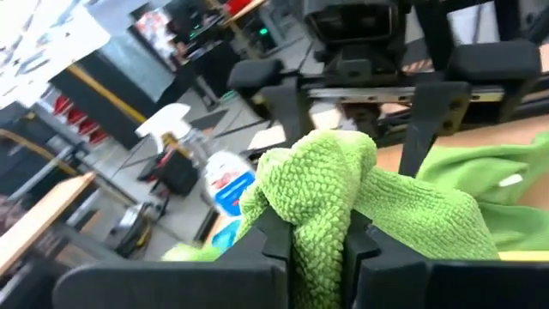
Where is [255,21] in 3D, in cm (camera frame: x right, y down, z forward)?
(-34.7, -219.1, 445.7)

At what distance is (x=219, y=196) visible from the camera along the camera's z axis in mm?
558

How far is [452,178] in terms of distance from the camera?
1.018 feet

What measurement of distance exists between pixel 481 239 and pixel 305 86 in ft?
0.516

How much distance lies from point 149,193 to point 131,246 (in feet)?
2.097

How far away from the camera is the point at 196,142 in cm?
51.4

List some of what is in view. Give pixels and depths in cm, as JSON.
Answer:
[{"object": "green towel", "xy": [319, 224], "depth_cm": 7.3}]

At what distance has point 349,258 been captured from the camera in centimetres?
6.4

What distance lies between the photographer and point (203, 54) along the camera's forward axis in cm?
414.3

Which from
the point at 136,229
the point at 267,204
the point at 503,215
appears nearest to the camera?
the point at 267,204

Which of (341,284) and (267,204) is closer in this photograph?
(341,284)

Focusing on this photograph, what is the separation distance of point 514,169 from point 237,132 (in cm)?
305.7

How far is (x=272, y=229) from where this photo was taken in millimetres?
71

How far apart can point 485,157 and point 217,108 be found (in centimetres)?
431.8

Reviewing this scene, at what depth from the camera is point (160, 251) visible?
7.739 ft

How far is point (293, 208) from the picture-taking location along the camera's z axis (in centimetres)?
7.7

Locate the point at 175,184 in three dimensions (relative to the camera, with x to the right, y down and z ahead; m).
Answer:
(-0.999, 0.274, 2.739)

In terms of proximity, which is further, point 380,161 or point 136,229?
point 136,229
